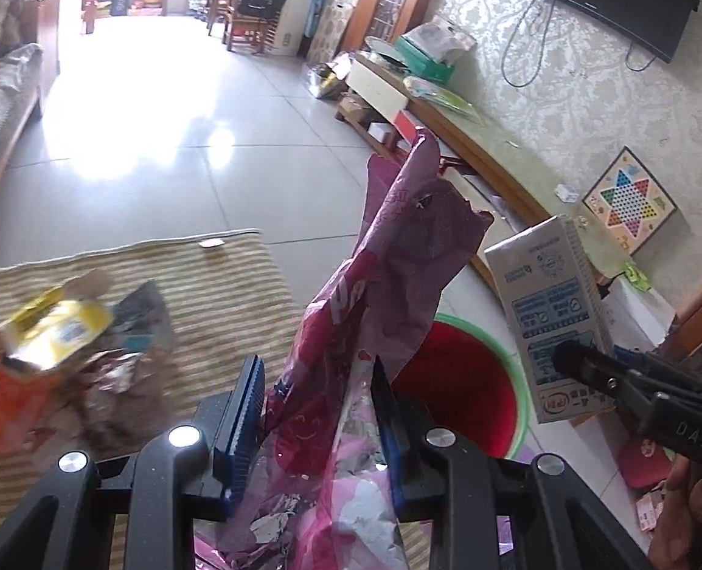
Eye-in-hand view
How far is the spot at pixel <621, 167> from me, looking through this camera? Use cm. about 104.9 cm
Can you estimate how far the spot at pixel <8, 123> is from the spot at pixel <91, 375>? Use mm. about 1090 mm
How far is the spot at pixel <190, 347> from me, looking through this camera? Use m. about 0.321 m
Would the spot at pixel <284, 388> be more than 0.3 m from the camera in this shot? no
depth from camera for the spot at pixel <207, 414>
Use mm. about 87 mm
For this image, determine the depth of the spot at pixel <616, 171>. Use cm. about 107.0 cm
